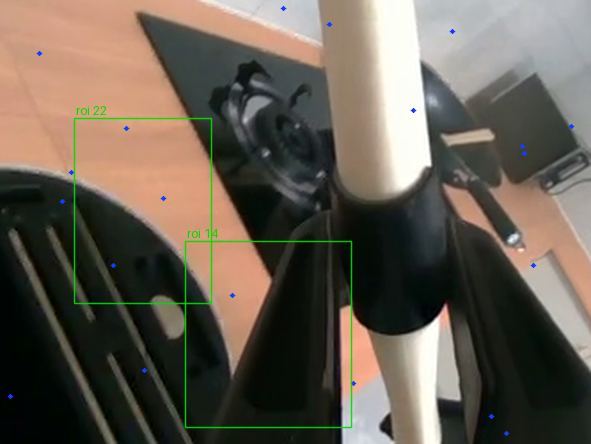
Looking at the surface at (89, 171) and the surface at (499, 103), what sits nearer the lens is the surface at (89, 171).
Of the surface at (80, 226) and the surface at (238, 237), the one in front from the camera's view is the surface at (80, 226).
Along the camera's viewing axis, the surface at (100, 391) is two hundred one millimetres out.
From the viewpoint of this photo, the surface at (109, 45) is six hundred seventy-seven millimetres away.
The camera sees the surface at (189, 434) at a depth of two hundred sixteen millimetres.
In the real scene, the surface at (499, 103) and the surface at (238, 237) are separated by one thousand two hundred sixty-eight millimetres, point to point.
